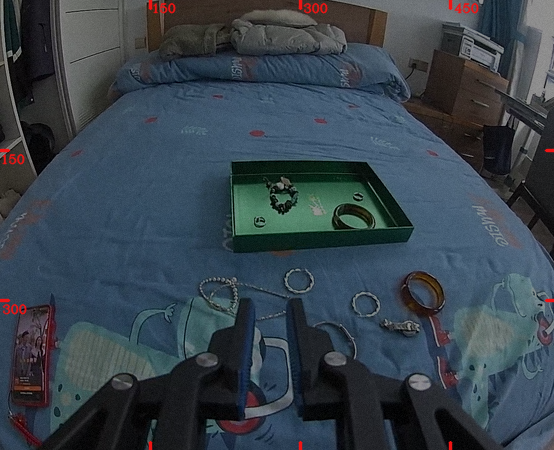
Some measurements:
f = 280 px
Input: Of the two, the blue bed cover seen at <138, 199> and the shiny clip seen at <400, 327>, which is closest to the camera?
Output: The shiny clip.
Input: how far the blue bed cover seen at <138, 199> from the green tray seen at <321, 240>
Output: 350mm.
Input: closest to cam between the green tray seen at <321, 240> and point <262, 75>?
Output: The green tray seen at <321, 240>.
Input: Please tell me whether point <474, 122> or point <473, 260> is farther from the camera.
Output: Point <474, 122>.
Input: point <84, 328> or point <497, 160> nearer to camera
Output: Point <84, 328>.
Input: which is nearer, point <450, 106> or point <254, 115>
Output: Point <254, 115>.
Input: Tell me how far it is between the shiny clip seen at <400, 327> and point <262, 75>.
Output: 1253mm.
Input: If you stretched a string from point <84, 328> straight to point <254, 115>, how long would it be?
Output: 773mm.
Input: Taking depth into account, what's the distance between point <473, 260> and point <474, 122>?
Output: 1708mm.
